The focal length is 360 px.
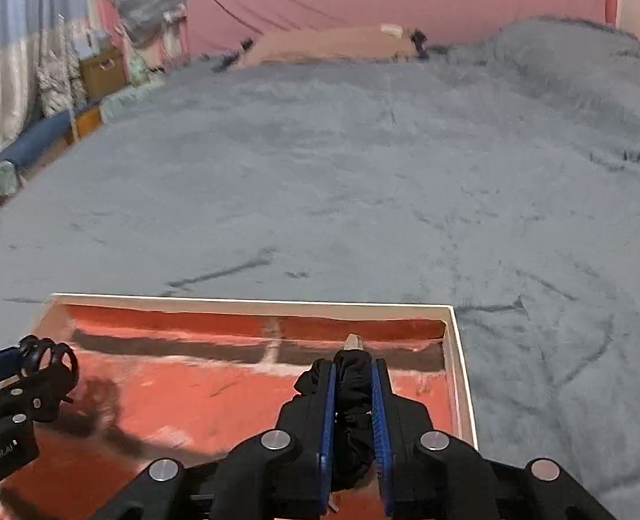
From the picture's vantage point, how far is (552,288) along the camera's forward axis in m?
0.259

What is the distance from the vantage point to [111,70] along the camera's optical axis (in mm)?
1587

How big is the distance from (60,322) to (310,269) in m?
0.235

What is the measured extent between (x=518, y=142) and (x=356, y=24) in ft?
3.861

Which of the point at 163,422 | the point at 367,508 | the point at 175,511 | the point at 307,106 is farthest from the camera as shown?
the point at 307,106

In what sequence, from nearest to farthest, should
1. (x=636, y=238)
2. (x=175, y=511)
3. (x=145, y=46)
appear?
(x=175, y=511) < (x=636, y=238) < (x=145, y=46)

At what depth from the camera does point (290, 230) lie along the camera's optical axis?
0.349 meters

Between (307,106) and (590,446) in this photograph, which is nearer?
(590,446)

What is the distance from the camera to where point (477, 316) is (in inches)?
9.79

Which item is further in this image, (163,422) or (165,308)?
(165,308)

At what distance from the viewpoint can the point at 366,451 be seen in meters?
0.096

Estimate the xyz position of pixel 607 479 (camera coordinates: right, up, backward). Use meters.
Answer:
(0.169, -0.129, -0.133)

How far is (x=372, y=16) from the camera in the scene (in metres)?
1.287

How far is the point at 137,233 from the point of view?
38.2 centimetres

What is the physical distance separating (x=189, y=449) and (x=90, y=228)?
1.152 ft

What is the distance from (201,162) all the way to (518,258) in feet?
1.454

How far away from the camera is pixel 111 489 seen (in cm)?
16.2

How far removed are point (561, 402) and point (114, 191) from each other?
1.935 ft

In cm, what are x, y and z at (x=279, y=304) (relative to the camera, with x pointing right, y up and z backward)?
(-2.7, -2.9, -23.8)

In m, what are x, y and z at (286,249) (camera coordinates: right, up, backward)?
(-0.031, 0.009, -0.326)

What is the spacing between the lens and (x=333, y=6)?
1.287 metres

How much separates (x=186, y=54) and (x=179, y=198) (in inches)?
61.39

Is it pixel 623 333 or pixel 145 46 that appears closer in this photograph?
pixel 623 333
